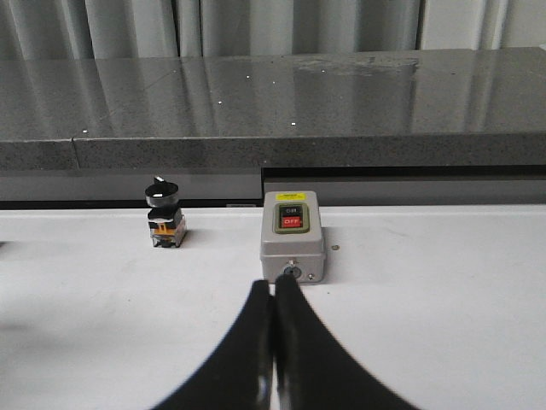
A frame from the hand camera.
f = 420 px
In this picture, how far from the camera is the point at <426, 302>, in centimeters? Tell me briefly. Looks like 36.9 cm.
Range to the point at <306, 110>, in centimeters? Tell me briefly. About 58.0 cm from the camera.
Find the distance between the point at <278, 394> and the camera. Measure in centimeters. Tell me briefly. Estimated at 9.3 cm.
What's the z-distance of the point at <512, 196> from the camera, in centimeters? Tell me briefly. Looks like 51.4 cm.
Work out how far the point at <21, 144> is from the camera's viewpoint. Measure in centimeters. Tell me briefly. Depth: 50.6 cm.
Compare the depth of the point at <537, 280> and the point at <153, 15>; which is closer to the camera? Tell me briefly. It looks like the point at <537, 280> is nearer.
